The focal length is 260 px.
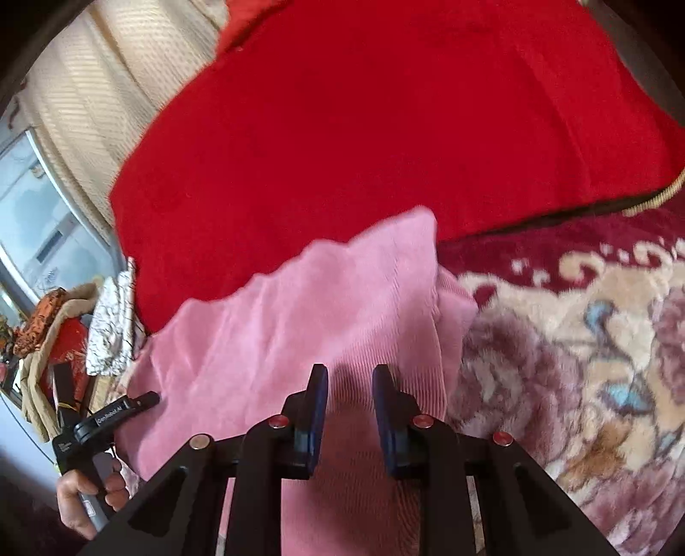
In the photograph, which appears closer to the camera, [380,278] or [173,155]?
[380,278]

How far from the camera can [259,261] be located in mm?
395

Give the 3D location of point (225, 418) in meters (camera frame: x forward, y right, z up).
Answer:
(0.189, -0.102, -0.099)

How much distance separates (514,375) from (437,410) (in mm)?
85

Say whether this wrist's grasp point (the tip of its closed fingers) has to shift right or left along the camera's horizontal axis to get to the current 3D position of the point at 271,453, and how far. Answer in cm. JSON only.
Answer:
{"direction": "left", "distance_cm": 2.3}

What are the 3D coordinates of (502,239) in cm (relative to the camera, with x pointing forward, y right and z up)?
(24.0, 16.7, 6.6)

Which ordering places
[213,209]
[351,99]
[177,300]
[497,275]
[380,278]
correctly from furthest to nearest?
[177,300] > [213,209] > [351,99] > [497,275] > [380,278]

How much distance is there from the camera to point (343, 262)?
0.229 meters

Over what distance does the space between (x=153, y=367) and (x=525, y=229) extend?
0.501m

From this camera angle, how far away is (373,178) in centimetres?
30.0

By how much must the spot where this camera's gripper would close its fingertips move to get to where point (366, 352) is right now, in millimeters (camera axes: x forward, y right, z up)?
(14, 10, 8)

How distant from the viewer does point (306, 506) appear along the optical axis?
9.6 cm

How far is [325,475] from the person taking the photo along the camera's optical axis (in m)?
0.103

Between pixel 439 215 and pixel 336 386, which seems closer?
pixel 336 386

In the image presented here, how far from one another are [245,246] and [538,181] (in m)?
0.425

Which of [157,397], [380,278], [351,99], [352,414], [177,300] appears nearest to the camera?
[352,414]

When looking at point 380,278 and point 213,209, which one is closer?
point 380,278

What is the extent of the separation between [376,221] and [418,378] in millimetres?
233

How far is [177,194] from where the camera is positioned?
0.436m

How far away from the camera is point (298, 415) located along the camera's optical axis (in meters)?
0.085

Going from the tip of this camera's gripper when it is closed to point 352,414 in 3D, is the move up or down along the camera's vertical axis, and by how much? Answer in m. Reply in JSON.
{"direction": "down", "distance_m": 0.020}

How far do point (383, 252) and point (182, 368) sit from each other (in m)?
0.269

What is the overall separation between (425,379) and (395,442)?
5.3 cm

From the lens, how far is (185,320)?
302 mm

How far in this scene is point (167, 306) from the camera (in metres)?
0.521

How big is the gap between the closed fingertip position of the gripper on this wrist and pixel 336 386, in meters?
0.015

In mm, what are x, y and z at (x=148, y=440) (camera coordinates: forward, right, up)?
(208, -232, -163)
